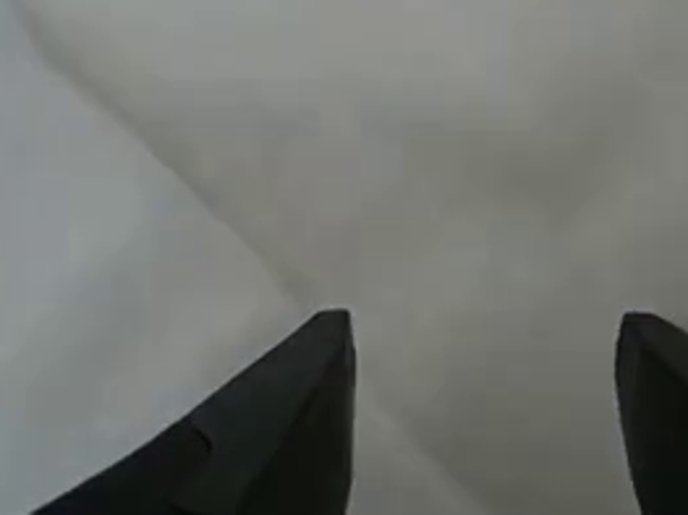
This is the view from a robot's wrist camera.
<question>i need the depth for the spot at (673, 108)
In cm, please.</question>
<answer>approx. 12.5 cm</answer>
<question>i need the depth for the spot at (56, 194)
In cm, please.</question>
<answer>approx. 15.7 cm</answer>
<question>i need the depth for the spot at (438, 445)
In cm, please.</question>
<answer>approx. 13.3 cm</answer>
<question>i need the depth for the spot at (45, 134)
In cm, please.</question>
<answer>approx. 15.8 cm</answer>
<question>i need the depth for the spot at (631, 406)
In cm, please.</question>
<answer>approx. 9.8 cm</answer>
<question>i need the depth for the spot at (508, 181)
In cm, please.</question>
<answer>approx. 13.3 cm</answer>
